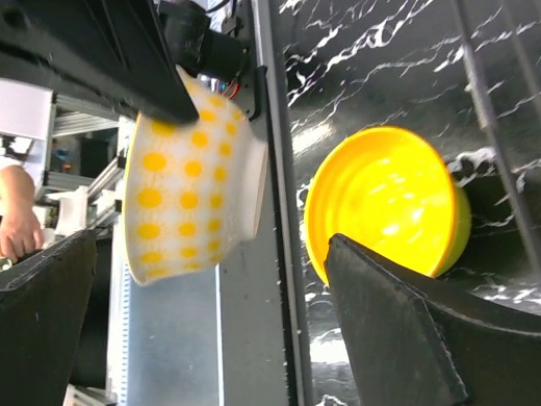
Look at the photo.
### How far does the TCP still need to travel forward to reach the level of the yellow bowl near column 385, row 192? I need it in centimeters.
12.5

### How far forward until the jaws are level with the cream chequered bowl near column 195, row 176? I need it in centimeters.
4.0

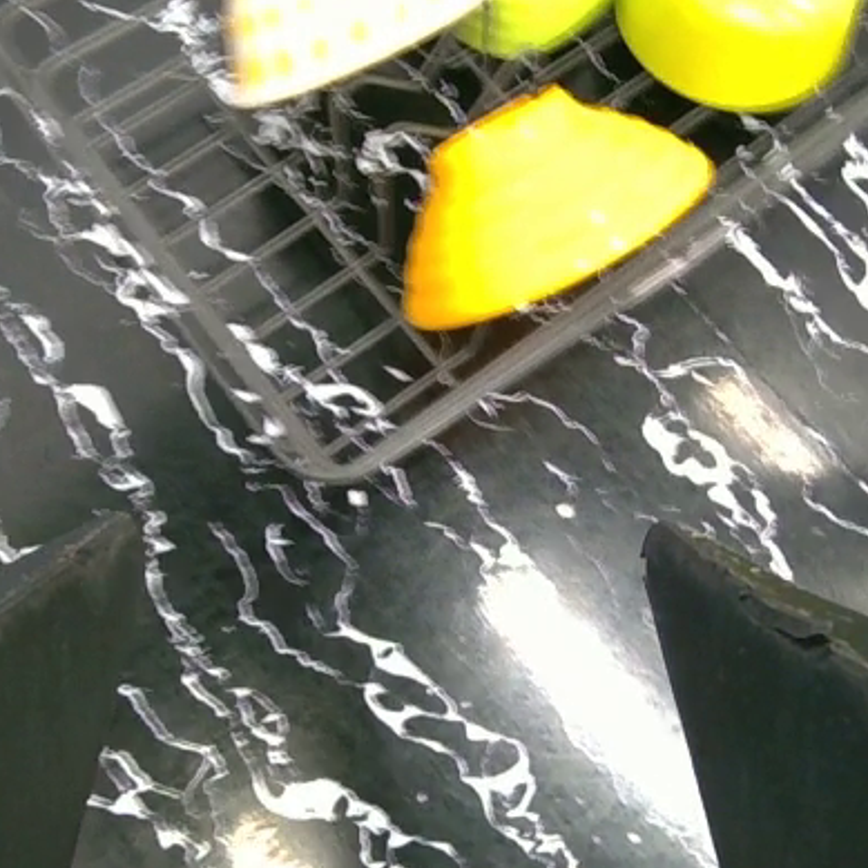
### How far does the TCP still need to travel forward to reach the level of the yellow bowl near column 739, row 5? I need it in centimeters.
30.3

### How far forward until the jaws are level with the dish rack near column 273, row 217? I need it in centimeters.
25.9

